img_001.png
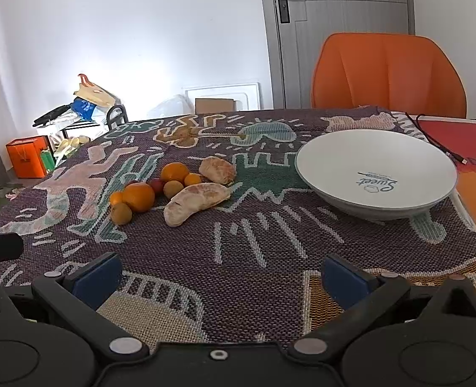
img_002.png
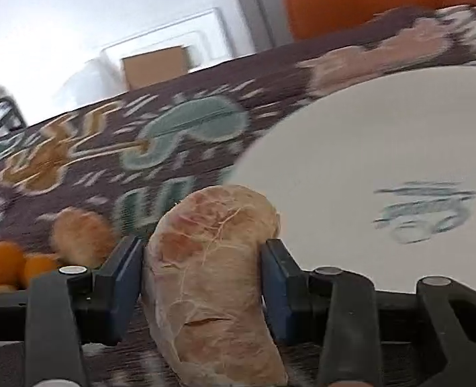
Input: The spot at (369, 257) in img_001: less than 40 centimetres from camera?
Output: yes
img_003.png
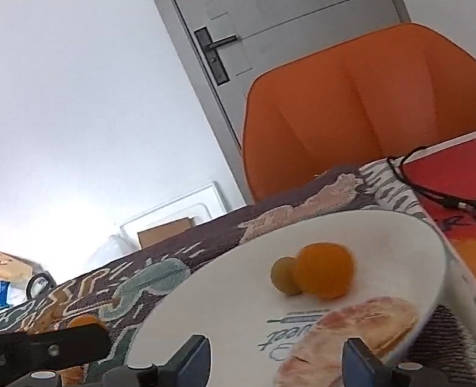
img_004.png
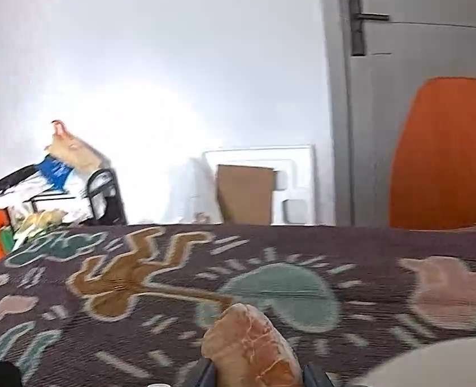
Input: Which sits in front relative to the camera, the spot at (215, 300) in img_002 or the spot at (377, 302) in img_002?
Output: spot at (377, 302) in img_002
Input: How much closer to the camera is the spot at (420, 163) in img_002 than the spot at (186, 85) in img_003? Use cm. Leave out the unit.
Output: 144.6
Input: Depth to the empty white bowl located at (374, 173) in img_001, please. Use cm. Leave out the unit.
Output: 39.4
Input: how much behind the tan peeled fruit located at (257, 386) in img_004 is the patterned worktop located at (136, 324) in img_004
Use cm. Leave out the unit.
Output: 21.4
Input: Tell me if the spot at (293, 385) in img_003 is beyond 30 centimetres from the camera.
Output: no
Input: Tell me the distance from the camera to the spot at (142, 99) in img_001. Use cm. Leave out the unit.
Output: 197.2
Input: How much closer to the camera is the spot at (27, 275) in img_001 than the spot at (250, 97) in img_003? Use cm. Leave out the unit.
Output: 51.7
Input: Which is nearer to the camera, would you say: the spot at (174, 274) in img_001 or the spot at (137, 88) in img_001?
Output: spot at (174, 274) in img_001
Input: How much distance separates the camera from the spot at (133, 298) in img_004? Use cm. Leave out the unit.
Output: 36.5
